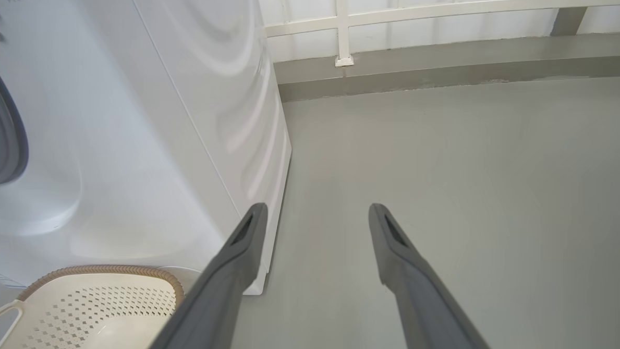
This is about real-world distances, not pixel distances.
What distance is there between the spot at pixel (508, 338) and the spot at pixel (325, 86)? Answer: 92.4cm.
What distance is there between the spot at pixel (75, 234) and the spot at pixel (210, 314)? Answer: 40.5cm.
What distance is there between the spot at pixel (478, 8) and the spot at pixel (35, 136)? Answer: 128.9cm.
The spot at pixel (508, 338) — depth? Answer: 35.3cm.
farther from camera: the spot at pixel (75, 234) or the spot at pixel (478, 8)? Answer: The spot at pixel (478, 8).
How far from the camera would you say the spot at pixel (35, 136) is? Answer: 25.1cm.
